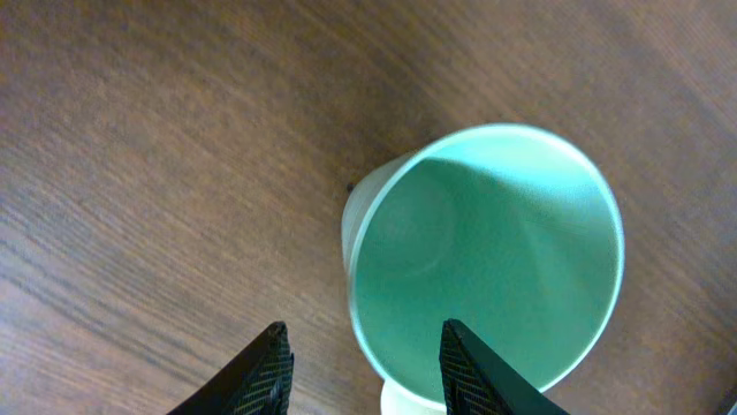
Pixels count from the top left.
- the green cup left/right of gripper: Right.
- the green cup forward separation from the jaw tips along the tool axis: 6.9 cm.
